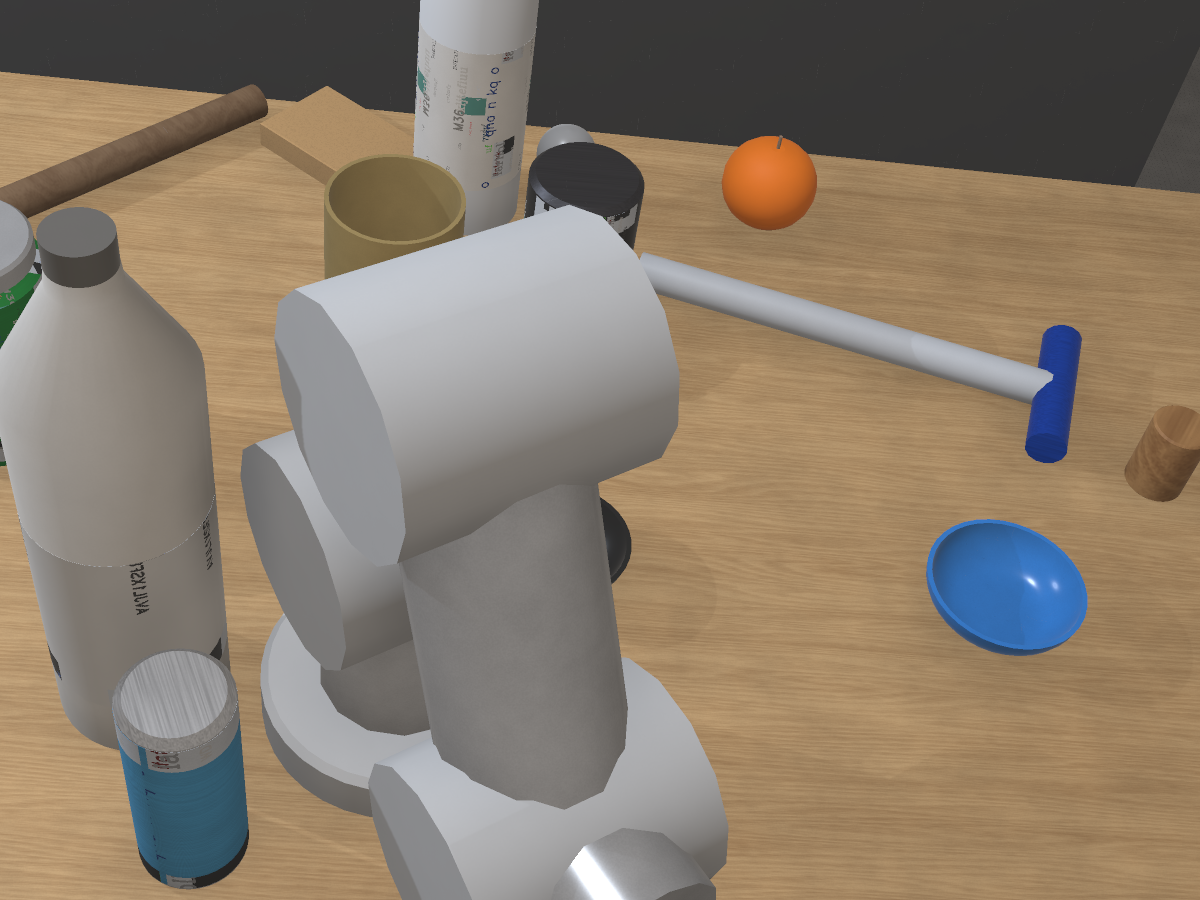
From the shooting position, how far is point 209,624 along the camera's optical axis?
78.4cm

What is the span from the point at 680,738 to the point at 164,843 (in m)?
0.250

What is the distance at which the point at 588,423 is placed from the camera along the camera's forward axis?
59.1 centimetres

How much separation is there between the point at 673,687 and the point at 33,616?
1.156 ft

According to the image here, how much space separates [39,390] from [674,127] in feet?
3.010

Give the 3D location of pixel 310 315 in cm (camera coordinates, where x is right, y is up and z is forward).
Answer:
(-10.5, 4.9, 57.7)

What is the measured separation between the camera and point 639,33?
4.573 feet

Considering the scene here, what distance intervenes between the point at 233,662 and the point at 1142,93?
39.30 inches

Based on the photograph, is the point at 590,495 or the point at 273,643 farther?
the point at 273,643

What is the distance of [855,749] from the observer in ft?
2.870

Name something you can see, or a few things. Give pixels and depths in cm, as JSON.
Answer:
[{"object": "box", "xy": [330, 134], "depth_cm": 114.8}, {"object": "can", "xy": [183, 766], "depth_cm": 68.8}]

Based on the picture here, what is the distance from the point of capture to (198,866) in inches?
29.72

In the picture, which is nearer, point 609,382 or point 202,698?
point 609,382

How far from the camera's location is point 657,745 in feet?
2.213

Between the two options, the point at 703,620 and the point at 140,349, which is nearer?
the point at 140,349

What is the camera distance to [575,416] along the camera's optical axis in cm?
58.5

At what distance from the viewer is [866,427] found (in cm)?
104.3

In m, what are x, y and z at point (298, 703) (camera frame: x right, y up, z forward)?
(-0.153, -0.129, 0.811)
